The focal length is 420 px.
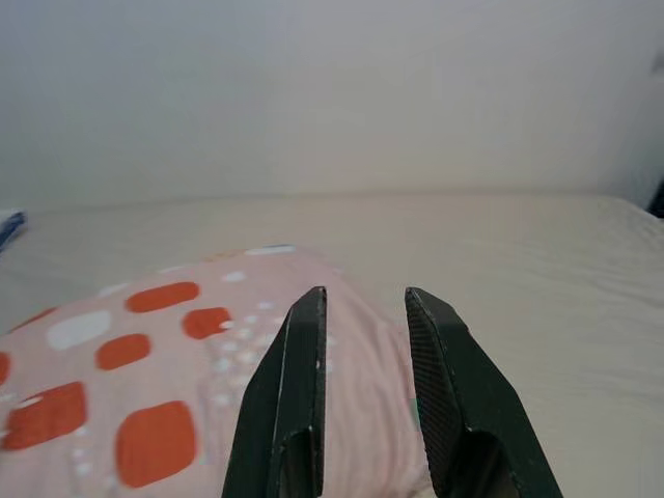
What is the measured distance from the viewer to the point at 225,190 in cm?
94.2

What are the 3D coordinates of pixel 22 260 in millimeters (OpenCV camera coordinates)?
(-595, 33, 805)

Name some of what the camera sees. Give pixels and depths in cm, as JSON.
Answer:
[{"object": "pillow", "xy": [187, 384], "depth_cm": 34.3}]

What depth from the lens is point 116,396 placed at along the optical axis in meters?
0.330

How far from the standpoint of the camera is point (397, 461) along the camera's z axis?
339 millimetres

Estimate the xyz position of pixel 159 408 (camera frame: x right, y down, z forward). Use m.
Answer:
(-0.134, 0.128, 0.325)

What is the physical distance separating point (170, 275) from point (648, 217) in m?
0.986

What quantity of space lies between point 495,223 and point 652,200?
1.596 feet

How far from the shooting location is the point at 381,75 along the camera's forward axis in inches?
33.50

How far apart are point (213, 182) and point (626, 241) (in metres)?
0.872

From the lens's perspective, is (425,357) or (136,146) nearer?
(425,357)

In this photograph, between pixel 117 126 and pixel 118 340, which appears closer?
pixel 118 340

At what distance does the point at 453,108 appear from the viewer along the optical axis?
88.9 centimetres

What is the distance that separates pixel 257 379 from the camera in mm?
76

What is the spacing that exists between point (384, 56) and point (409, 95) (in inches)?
3.69

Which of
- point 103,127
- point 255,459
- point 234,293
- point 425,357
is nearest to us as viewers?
point 255,459

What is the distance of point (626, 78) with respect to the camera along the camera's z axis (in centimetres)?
89.3

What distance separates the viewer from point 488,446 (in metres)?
0.066
